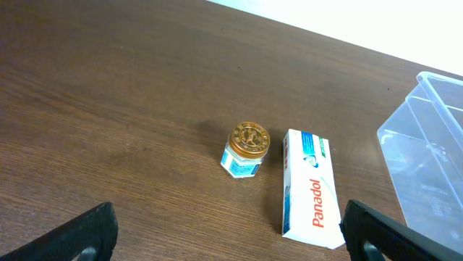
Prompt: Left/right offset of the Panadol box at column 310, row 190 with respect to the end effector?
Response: 3.0 inches to the right or so.

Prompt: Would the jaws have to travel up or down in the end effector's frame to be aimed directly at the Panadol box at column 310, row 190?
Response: Go down.

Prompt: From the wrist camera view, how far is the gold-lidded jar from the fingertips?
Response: My estimate: 4.9 inches.

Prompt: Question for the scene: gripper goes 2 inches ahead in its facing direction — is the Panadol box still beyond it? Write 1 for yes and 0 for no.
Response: 1

